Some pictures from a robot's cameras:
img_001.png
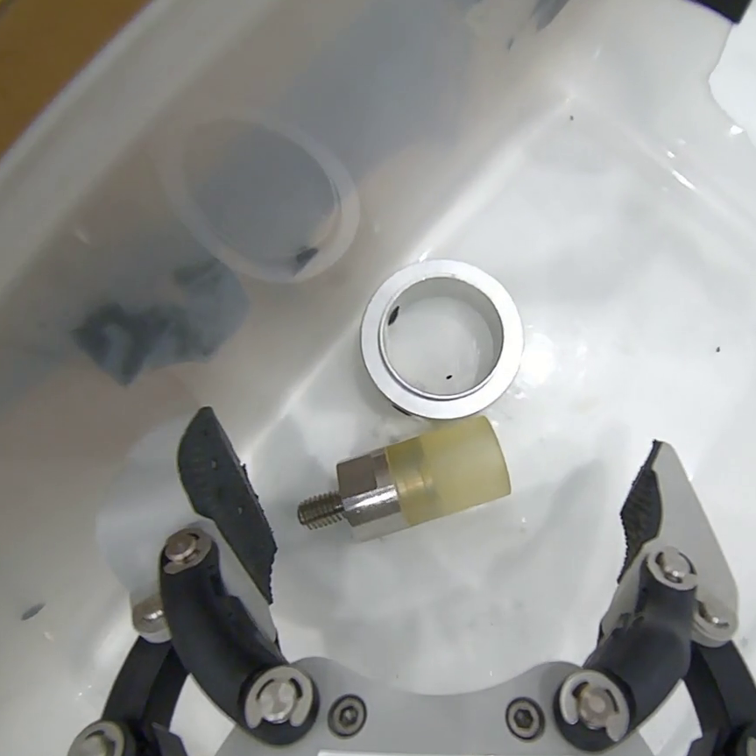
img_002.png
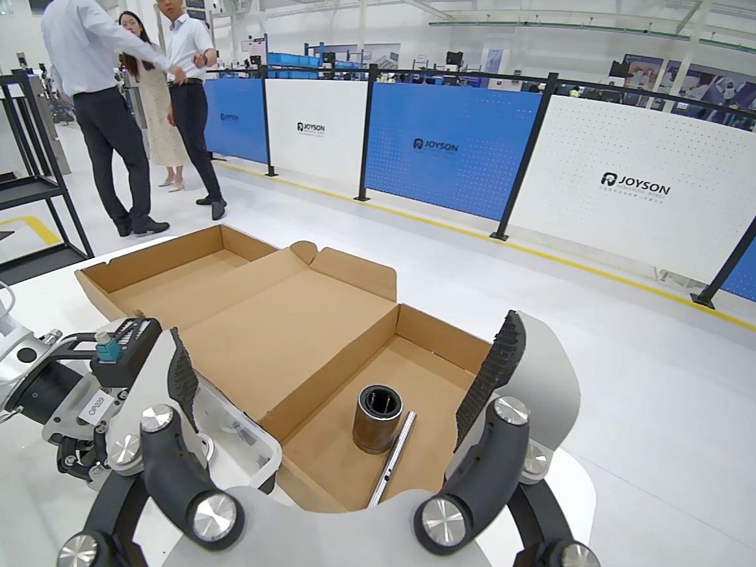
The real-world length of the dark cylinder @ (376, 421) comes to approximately 8 cm.
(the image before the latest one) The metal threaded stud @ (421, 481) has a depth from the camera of 12 cm.
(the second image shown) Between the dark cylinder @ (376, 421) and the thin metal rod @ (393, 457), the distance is 6 cm.
